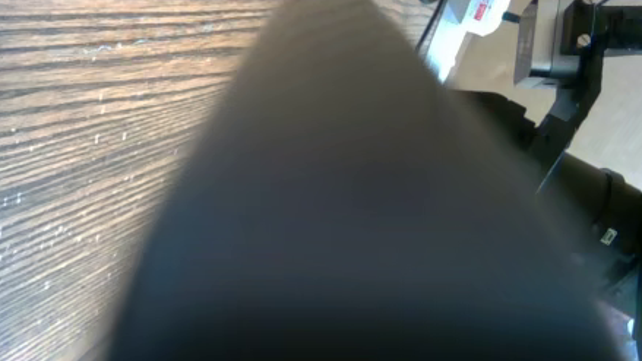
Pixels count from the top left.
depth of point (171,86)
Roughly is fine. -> Around 0.18 m.
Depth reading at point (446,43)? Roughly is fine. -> Around 0.56 m.
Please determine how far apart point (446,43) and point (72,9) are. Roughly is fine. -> Around 0.50 m.
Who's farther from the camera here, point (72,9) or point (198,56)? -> Point (198,56).
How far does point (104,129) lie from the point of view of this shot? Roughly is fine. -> Around 0.16 m.
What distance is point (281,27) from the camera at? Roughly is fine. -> Around 0.23 m.
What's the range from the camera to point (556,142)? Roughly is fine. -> Around 0.23 m.
